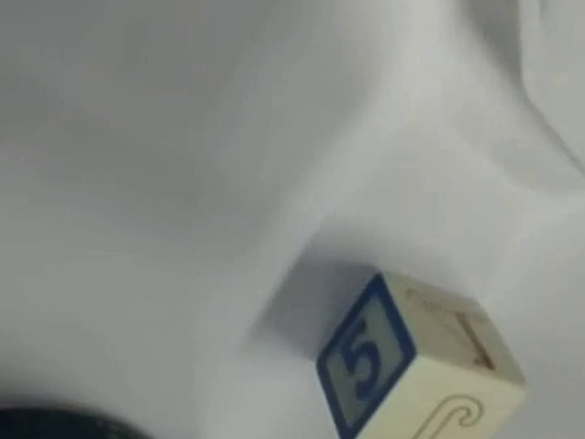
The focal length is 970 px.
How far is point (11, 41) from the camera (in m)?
0.173
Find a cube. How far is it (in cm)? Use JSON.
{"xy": [419, 372], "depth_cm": 19.8}
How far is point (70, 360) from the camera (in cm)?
22.5
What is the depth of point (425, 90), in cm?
19.2
